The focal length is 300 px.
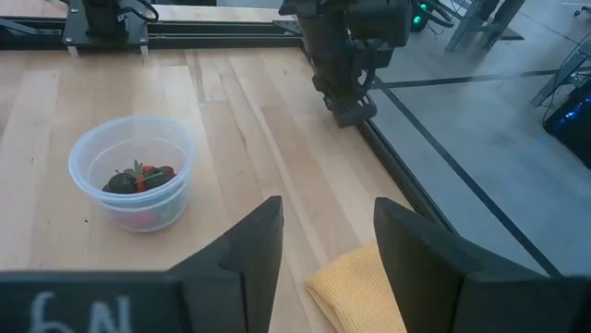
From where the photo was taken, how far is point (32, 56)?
1.532 feet

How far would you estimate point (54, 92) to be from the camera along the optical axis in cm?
42.5

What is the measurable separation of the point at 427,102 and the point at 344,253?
7.588 ft

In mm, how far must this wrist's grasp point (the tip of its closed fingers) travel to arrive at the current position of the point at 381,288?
228

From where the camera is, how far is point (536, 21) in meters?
4.09

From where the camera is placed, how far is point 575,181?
79.88 inches

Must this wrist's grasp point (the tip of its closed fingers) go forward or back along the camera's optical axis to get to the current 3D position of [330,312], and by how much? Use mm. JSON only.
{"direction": "forward", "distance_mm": 190}

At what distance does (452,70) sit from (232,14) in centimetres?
272.3

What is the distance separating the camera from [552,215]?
176.6 centimetres

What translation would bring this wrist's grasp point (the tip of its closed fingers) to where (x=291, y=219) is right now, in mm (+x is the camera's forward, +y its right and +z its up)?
(254, -18, -47)

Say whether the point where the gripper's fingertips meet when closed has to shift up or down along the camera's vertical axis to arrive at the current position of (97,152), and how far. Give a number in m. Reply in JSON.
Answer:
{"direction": "up", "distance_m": 0.032}

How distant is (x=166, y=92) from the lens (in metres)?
0.47

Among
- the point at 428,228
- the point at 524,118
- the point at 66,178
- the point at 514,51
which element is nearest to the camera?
the point at 428,228

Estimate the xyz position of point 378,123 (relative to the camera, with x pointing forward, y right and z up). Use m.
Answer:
(2.017, 0.545, 0.288)

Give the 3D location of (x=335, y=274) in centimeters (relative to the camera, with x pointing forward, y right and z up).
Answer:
(30.7, 3.9, -11.2)

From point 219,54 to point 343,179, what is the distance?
1.167 ft

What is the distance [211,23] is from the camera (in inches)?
24.36

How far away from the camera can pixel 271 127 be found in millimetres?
467

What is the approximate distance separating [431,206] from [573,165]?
2553 millimetres

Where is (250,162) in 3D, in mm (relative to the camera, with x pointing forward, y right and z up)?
(411, -65, 5)

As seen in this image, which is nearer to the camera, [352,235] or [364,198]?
[352,235]

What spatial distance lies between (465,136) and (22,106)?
2.36m

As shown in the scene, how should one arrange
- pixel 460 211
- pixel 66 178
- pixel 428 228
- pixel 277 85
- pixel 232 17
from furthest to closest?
pixel 460 211 → pixel 232 17 → pixel 277 85 → pixel 66 178 → pixel 428 228

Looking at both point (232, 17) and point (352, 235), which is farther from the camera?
point (232, 17)

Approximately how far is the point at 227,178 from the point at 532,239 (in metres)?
1.87

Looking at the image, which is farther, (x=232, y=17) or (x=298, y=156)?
(x=232, y=17)

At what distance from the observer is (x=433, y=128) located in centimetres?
211.3
